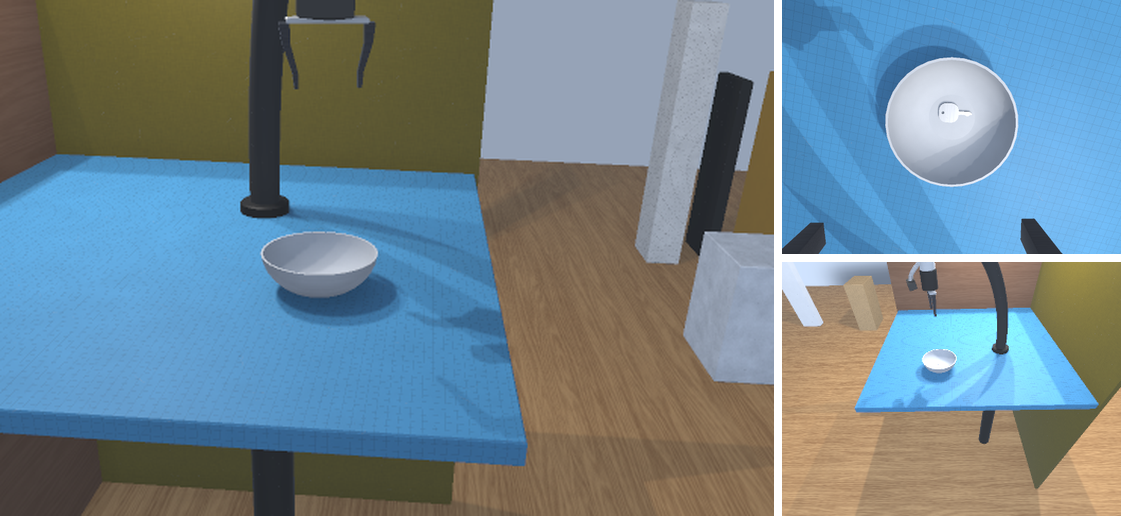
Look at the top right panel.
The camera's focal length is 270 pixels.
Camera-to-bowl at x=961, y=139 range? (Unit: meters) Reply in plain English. Depth: 0.384 meters.
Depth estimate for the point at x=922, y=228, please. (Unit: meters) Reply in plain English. It's 0.424 meters away.
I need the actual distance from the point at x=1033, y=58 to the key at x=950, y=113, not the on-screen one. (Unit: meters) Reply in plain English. Somewhere around 0.134 meters.
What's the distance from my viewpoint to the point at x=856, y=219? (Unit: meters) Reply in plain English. 0.421 meters from the camera.
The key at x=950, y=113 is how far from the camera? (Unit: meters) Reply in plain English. The key at x=950, y=113 sits about 0.372 meters away.
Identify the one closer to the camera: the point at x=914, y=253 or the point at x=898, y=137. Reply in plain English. Should be the point at x=898, y=137.
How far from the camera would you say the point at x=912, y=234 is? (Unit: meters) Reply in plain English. Its depth is about 0.427 meters.
